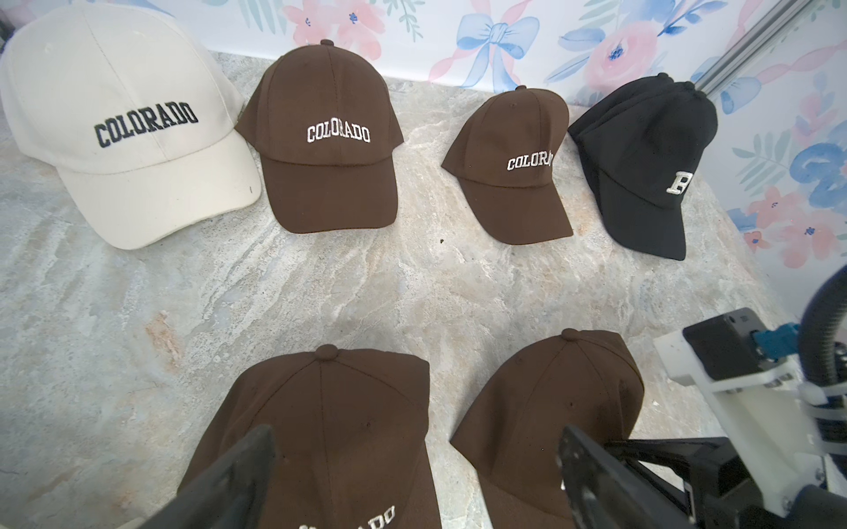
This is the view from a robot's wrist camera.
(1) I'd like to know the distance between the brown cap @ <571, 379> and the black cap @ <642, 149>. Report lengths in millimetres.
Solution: 414 mm
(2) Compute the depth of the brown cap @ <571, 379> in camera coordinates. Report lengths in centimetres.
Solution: 25.6 cm
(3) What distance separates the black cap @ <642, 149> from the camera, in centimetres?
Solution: 47.5 cm
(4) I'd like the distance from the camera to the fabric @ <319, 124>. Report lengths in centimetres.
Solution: 33.3 cm
